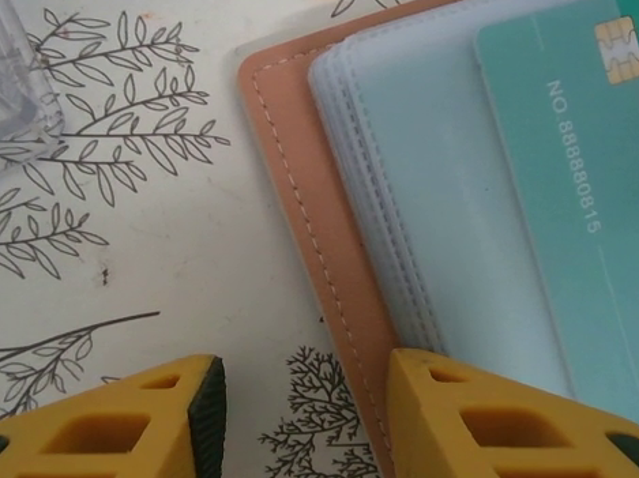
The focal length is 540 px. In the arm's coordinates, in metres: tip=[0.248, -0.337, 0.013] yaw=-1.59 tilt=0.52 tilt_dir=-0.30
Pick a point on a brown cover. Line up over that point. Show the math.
Brown cover: pixel (274, 75)
Going straight down, the gripper lands at: (300, 369)
Offset right in the image ≈ -0.004 m
Offset up in the image ≈ 0.054 m
Image right, in the arm's axes = (cos(yaw), sin(yaw)) = (cos(-1.59), sin(-1.59)) = (-0.019, -1.000)
Image up, in the arm's axes = (-sin(yaw), cos(yaw)) = (1.000, -0.019)
Move = offset right × image right + offset up × image up = -0.004 × (-0.019, -1.000) + 0.054 × (1.000, -0.019) = (0.054, 0.003) m
New position = tip + move = (0.248, -0.337) + (0.054, 0.003) = (0.302, -0.334) m
Length of the move = √(0.054² + 0.003²) = 0.054 m
Already lined up (within 0.02 m)? 0.054 ≥ 0.02, so no
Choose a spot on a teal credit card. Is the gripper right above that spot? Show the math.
Teal credit card: pixel (613, 86)
Going straight down, the gripper lands at: (300, 369)
Offset right in the image ≈ 0.055 m
Offset up in the image ≈ 0.051 m
Image right, in the arm's axes = (cos(yaw), sin(yaw)) = (cos(-1.59), sin(-1.59)) = (-0.019, -1.000)
Image up, in the arm's axes = (-sin(yaw), cos(yaw)) = (1.000, -0.019)
Move = offset right × image right + offset up × image up = 0.055 × (-0.019, -1.000) + 0.051 × (1.000, -0.019) = (0.050, -0.056) m
New position = tip + move = (0.248, -0.337) + (0.050, -0.056) = (0.298, -0.393) m
Length of the move = √(0.050² + (-0.056)²) = 0.075 m
Lined up (within 0.02 m)? 0.075 ≥ 0.02, so no
